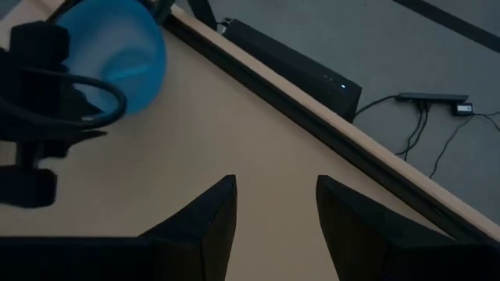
Input: Give the fingertip-relative position of the blue bowl at (117, 45), gripper frame. No need to be exact. Write numbers in words.
Output: two hundred twenty-two millimetres left, fifty-eight millimetres up, three hundred thirty millimetres forward
